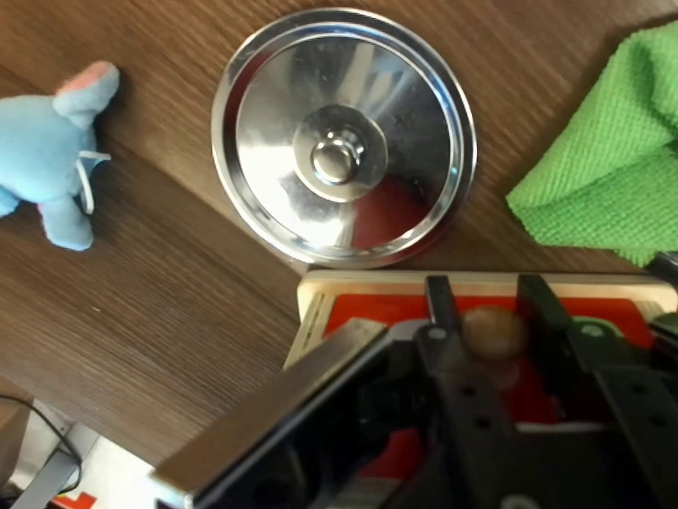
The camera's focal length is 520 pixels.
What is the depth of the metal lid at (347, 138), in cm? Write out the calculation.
Physical size ~ 9.9 cm
Endpoints: (212, 138), (474, 138)
Apparent size = 474 - 212 = 262 px
Depth = focal length * physical size / apparent size = 520 * 9.9 / 262 = 19.6 cm
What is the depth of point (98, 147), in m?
0.207
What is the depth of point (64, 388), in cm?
27.6
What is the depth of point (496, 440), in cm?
8.2
